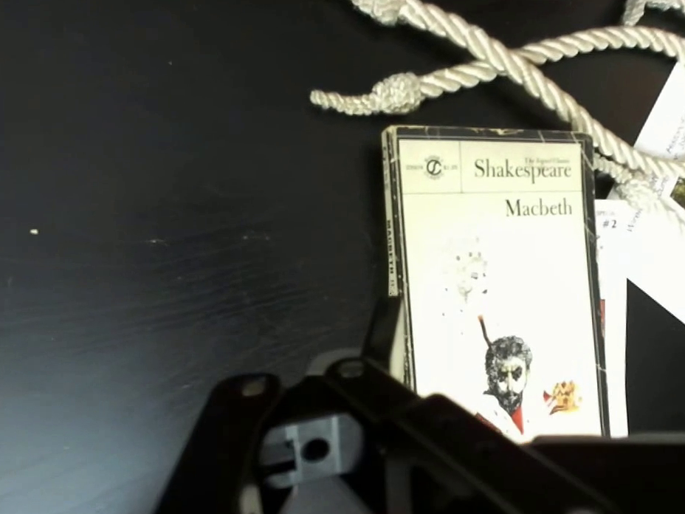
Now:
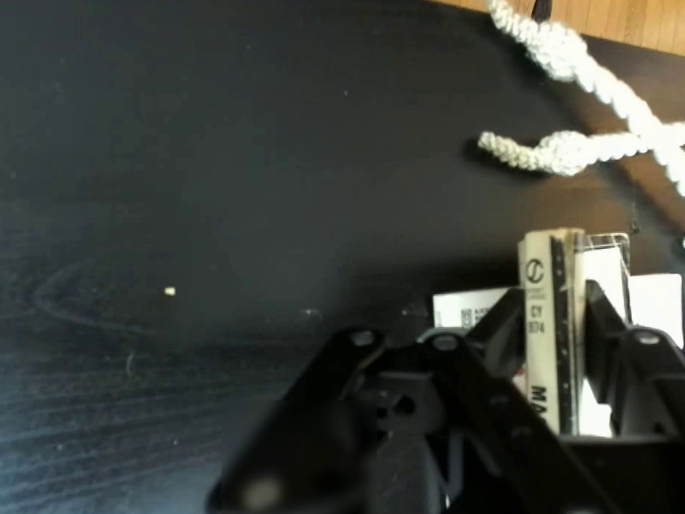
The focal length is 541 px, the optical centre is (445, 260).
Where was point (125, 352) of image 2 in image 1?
[4, 276]
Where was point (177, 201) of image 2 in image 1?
[36, 168]
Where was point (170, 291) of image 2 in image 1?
[33, 231]
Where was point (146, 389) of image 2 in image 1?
[30, 304]
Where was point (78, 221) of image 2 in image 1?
out of view
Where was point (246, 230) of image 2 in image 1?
[96, 183]
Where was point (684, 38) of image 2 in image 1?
out of view
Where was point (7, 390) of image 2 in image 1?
out of view
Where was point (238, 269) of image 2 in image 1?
[93, 214]
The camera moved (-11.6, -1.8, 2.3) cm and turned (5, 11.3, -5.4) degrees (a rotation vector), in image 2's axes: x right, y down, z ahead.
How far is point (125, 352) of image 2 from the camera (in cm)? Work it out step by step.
Match in image 1: (4, 276)
Lens distortion: small
With the camera's turn undone = (4, 276) rotated by (-5, -11.3, 5.4) degrees = (-215, 276)
Shift in x = -215 - 125 = -340 px
Pixels from centre = -215 - 445 = -660 px
Depth = (focal length * move right - pixels from centre * move ahead) / shift = (541 * (-11.6) - (-660) * 2.3) / (-340) = (-6275.6 - (-1518)) / (-340) = -4757.6 / (-340) = 14.0 cm
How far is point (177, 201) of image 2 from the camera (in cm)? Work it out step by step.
Match in image 1: (36, 168)
Lens distortion: small
With the camera's turn undone = (36, 168) rotated by (-5, -11.3, 5.4) degrees = (-144, 153)
Shift in x = -144 - 177 = -321 px
Pixels from centre = -144 - 445 = -589 px
Depth = (focal length * move right - pixels from centre * move ahead) / shift = (541 * (-11.6) - (-589) * 2.3) / (-321) = (-6275.6 - (-1354.7)) / (-321) = -4920.9 / (-321) = 15.3 cm
